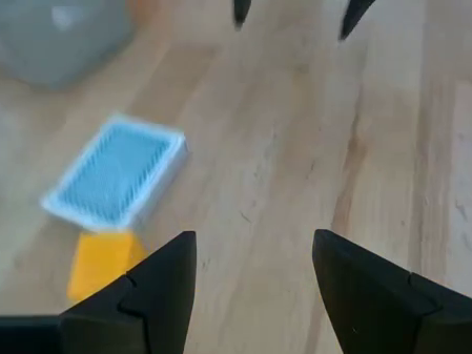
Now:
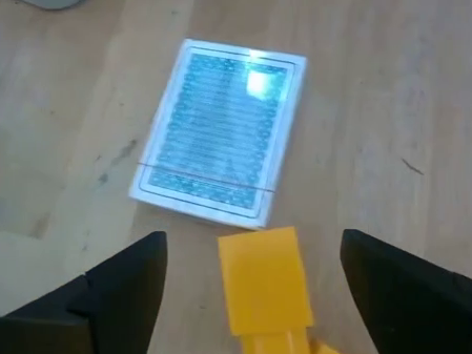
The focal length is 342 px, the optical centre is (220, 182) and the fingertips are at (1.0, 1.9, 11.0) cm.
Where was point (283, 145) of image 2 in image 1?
[152, 185]
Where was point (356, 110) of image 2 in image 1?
[219, 176]
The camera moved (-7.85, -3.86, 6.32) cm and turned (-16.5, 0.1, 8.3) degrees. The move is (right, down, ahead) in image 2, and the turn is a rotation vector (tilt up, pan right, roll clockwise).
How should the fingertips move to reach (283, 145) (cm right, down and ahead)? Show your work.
Same point in image 1: (152, 185)
Lens distortion: small
Without the rotation = (152, 185) rotated by (16.5, -0.1, -8.3) degrees = (143, 95)
Shift in x = 143 − 283 = -140 px
Pixels from centre = 143 − 220 = -77 px
Depth = (focal length × move right − pixels from centre × move ahead) / shift = (342 × (-7.85) − (-77) × 6.32) / (-140) = (-2684.7 − (-486.64)) / (-140) = -2198.06 / (-140) = 15.7 cm
Right of the camera = (x − centre x) × depth / focal length = (283 − 220) × 15.7 / 342 = 2.9 cm
Down from the camera = (y − centre y) × depth / focal length = (145 − 182) × 15.7 / 342 = -1.7 cm
From the fingertips = (right, down, depth) − fingertips = (2.9, -1.7, 15.7) − (1.0, 1.9, 11.0) = (1.9, -3.6, 4.7) cm
Would the fingertips close on that exact spot? no
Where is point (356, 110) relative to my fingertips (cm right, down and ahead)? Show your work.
Same point in image 1: (219, 176)
Lens distortion: small
Without the rotation = (219, 176) rotated by (16.5, -0.1, -8.3) degrees = (210, 75)
Shift in x = 210 − 356 = -146 px
Pixels from centre = 210 − 220 = -10 px
Depth = (focal length × move right − pixels from centre × move ahead) / shift = (342 × (-7.85) − (-10) × 6.32) / (-146) = (-2684.7 − (-63.2)) / (-146) = -2621.5 / (-146) = 18.0 cm
Right of the camera = (x − centre x) × depth / focal length = (356 − 220) × 18.0 / 342 = 7.2 cm
Down from the camera = (y − centre y) × depth / focal length = (110 − 182) × 18.0 / 342 = -3.8 cm
From the fingertips = (right, down, depth) − fingertips = (7.2, -3.8, 18.0) − (1.0, 1.9, 11.0) = (6.2, -5.7, 7.0) cm
Would the fingertips close on that exact spot? no
